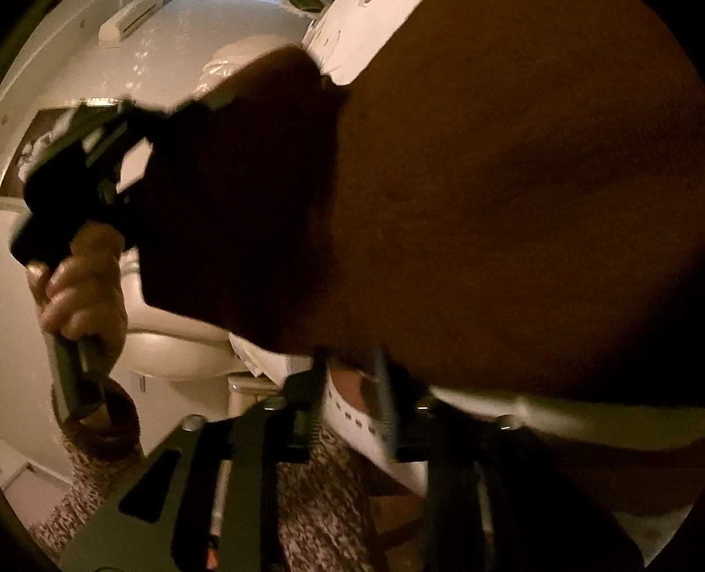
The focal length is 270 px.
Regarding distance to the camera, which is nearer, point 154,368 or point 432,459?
point 432,459

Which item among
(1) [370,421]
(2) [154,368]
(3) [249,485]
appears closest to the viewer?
(3) [249,485]

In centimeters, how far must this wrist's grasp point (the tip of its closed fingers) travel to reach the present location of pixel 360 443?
5.3

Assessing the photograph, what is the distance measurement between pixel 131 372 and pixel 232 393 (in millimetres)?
592

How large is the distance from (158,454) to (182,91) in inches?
77.49

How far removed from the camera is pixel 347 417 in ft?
0.459

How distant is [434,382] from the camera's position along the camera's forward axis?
92 millimetres

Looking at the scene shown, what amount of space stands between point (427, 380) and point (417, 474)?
43mm

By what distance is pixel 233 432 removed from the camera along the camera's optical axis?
6.8 cm

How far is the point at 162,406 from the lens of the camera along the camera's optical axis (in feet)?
3.344

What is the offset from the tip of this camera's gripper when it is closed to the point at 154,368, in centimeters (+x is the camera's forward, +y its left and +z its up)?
(68.4, 78.1, -29.9)

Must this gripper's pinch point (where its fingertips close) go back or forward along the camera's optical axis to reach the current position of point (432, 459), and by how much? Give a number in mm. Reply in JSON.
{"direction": "back", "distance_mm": 76}

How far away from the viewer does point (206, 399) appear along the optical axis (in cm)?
111.5

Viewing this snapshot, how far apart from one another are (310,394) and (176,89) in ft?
6.525

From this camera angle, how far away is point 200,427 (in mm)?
61

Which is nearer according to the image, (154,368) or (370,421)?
(370,421)

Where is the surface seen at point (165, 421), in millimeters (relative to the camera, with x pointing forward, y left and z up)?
(1013, 967, -712)

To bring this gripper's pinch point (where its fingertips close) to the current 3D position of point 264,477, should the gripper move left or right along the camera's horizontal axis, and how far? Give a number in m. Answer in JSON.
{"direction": "left", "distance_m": 0.021}

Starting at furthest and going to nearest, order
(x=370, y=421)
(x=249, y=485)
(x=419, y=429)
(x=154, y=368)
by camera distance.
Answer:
(x=154, y=368)
(x=370, y=421)
(x=419, y=429)
(x=249, y=485)

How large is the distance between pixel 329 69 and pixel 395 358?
1.584 ft

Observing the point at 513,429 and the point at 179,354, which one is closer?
the point at 513,429

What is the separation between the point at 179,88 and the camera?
1119 mm

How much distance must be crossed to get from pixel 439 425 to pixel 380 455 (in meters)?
0.071

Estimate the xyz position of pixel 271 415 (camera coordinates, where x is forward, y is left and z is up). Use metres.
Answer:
(0.073, 0.025, -0.040)

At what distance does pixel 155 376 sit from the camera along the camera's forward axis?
2.677 ft

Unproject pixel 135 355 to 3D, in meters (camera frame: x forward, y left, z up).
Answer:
(0.800, 0.877, -0.289)

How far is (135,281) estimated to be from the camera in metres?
0.816
